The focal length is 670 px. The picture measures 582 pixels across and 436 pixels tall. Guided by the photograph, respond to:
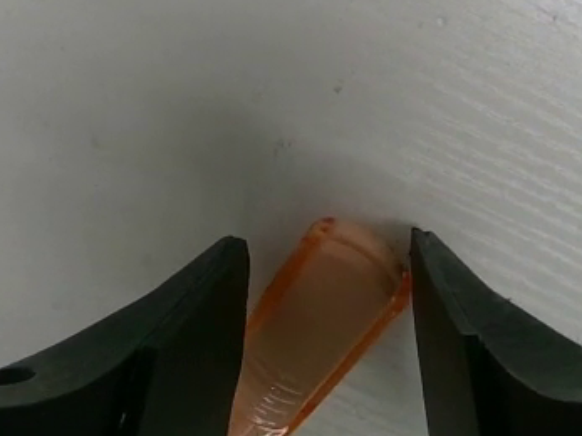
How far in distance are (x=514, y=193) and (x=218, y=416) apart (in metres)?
0.08

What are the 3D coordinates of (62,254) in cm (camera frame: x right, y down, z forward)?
(-5.4, 0.8, 16.6)

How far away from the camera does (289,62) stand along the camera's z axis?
143mm

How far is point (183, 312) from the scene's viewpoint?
10.1cm

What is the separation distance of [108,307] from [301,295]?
1.92 inches

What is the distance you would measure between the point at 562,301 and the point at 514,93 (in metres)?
0.05

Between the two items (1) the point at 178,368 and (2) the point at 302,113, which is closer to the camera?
(1) the point at 178,368

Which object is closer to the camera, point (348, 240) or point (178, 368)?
point (178, 368)

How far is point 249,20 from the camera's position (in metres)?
0.14

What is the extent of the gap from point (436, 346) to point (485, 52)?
2.95 inches

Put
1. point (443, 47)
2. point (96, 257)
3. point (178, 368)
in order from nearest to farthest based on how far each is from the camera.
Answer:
1. point (178, 368)
2. point (443, 47)
3. point (96, 257)

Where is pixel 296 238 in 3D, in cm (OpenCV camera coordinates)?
(0.1, 0.5, 15.4)

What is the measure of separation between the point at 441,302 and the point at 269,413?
0.07m

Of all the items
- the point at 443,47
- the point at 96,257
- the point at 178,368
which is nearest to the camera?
the point at 178,368

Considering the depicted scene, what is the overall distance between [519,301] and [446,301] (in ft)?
0.18

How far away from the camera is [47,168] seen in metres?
0.16

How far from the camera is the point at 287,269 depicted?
0.15 meters

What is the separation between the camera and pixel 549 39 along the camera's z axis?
13.2 cm

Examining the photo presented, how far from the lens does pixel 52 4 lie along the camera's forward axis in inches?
5.86

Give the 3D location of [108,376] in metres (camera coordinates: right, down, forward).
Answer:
(-0.020, 0.017, 0.076)

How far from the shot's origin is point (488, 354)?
8.0 centimetres

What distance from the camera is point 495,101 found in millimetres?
137

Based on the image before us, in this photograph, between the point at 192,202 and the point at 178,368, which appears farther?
the point at 192,202
